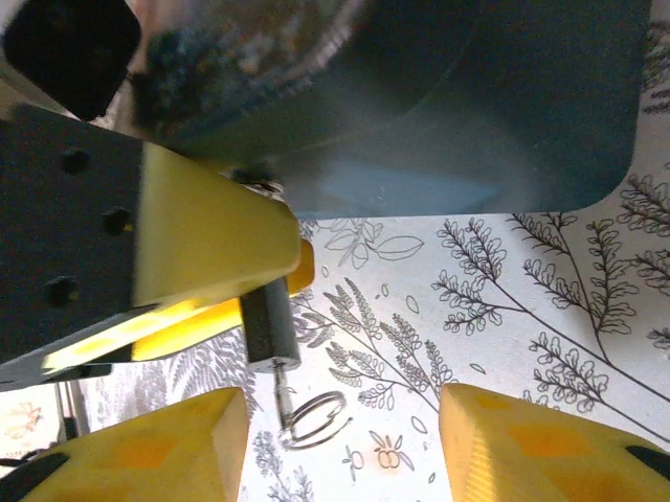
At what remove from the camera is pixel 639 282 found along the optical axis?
0.089m

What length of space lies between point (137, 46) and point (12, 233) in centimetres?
9.8

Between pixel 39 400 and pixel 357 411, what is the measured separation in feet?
2.371

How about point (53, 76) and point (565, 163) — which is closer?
point (565, 163)

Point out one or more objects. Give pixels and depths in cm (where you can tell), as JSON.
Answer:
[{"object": "silvery key", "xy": [281, 402]}, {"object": "padlock", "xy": [270, 327], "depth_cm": 9.7}, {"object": "wire key ring", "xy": [316, 419]}]

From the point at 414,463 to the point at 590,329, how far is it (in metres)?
0.065

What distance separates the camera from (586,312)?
95 mm

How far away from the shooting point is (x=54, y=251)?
0.080 m

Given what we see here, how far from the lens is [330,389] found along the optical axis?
0.513 ft

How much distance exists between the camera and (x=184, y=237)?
8.4 cm

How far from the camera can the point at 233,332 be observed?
0.220 metres

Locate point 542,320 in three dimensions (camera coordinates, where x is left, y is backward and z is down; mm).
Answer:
(-52, -103, 18)

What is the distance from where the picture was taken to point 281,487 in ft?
0.553

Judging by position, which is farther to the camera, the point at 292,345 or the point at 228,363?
the point at 228,363

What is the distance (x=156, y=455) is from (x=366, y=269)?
9.6 centimetres

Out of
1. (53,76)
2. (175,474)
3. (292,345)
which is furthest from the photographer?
(53,76)

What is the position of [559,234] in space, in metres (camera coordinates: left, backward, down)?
(-0.056, -0.103, -0.004)

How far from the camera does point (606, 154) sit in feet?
0.271
